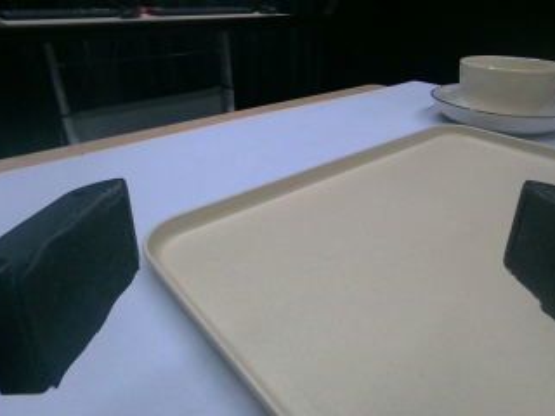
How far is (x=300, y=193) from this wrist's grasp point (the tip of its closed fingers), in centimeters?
20.1

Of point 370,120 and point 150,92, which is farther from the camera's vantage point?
point 150,92

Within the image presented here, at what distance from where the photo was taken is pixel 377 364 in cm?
16.7

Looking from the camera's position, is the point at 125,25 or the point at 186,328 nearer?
the point at 186,328

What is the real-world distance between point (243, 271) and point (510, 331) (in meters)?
0.145

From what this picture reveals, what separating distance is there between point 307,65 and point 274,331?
1.721m

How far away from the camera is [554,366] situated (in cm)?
16.2

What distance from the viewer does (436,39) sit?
2.789 ft

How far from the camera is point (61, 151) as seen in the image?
0.450m

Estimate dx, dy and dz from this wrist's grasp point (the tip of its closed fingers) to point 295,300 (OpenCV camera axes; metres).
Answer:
(0.000, 0.055, 0.096)

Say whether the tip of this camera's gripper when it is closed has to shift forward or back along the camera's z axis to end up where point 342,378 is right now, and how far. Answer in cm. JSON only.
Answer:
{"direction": "forward", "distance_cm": 5.5}

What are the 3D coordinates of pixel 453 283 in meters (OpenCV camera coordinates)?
(0.102, 0.044, 0.212)

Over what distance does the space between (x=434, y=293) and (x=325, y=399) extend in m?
0.091

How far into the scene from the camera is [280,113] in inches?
20.56

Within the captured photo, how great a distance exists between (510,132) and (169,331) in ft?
1.388

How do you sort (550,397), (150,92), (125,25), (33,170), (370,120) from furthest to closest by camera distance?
(150,92) → (125,25) → (370,120) → (33,170) → (550,397)

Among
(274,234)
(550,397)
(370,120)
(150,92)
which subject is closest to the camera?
(550,397)

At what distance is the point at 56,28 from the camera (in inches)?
43.43

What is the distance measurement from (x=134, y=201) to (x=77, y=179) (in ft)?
0.261

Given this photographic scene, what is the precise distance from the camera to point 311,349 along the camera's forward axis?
0.176 m

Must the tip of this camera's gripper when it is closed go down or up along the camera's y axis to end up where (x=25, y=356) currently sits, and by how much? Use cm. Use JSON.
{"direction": "down", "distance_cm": 2.9}

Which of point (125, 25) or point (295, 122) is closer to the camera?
point (295, 122)

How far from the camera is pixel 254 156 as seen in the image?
387 millimetres

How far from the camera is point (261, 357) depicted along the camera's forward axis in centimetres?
17.3

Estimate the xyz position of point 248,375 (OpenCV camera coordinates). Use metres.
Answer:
(-0.011, 0.067, 0.151)

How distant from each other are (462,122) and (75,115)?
144.2cm

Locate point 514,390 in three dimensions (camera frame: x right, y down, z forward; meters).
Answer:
(0.100, 0.078, 0.153)
